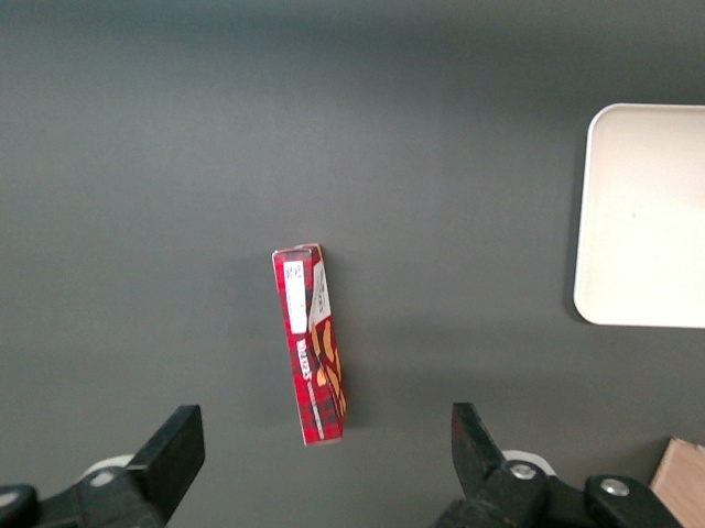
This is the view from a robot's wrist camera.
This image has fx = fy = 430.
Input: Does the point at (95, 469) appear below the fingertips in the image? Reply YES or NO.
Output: YES
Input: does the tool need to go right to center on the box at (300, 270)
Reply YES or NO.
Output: NO
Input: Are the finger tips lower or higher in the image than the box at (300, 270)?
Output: lower
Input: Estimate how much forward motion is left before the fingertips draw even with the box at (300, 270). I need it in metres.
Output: 0.283m
